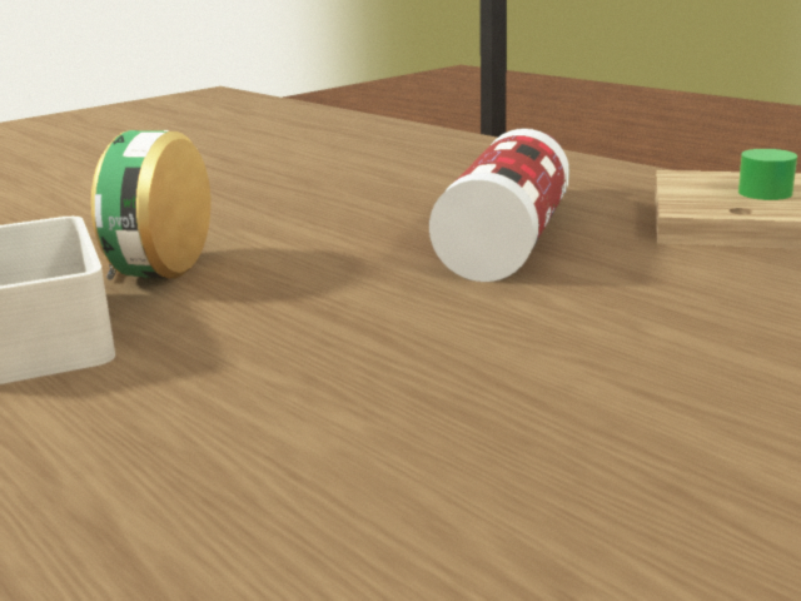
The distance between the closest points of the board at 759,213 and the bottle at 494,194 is 5.8 centimeters.
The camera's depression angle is 22 deg.
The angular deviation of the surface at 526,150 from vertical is 70 deg.
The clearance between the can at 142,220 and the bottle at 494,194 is 14.3 centimeters.
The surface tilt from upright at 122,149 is 62 deg.
